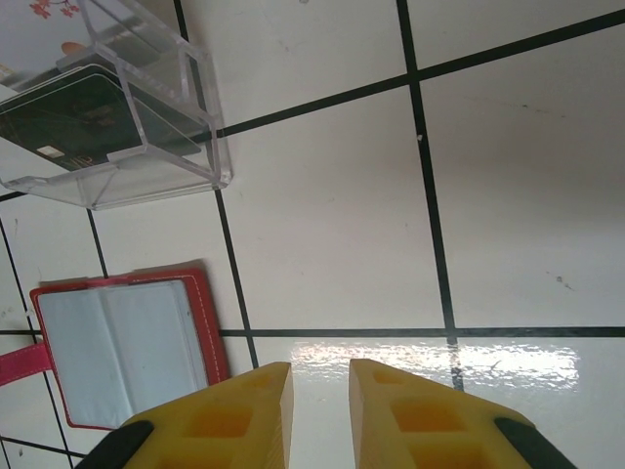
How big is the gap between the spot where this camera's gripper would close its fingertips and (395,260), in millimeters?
77

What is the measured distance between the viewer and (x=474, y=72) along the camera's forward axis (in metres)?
0.133

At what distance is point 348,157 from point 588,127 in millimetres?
82

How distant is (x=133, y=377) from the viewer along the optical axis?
0.760 ft

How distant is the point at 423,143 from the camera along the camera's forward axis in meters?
0.145

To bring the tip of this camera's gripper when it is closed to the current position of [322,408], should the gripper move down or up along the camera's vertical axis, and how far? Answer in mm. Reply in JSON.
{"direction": "down", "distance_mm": 49}

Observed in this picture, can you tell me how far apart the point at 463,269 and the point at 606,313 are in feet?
0.158

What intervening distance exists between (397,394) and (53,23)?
17.4cm

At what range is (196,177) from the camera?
0.623 ft

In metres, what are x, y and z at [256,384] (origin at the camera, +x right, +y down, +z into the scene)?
(-0.011, 0.029, 0.077)

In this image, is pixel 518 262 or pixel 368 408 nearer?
pixel 368 408

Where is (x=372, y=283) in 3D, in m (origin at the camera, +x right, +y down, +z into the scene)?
(0.026, 0.019, 0.165)

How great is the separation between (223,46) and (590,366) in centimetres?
19.5

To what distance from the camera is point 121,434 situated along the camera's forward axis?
6.0 cm

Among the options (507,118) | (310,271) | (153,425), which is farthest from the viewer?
(310,271)

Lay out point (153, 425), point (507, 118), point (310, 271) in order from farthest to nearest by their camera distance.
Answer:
point (310, 271), point (507, 118), point (153, 425)

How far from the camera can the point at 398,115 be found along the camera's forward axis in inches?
5.77

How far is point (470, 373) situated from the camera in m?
0.154

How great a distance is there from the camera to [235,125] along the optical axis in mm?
178

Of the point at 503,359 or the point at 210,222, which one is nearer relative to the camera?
the point at 503,359

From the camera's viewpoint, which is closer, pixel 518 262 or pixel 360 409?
pixel 360 409

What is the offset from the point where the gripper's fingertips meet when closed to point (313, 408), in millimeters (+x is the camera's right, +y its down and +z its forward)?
(-1, 50, 98)

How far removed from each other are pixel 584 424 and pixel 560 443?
1.2 centimetres

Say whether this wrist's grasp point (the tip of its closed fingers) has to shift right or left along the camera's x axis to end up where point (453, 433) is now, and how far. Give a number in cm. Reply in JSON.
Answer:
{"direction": "right", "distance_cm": 2.0}

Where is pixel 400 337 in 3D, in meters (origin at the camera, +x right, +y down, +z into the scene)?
(0.038, 0.042, 0.164)

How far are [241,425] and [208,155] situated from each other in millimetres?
141

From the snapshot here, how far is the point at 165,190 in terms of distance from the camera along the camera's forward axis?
0.201m
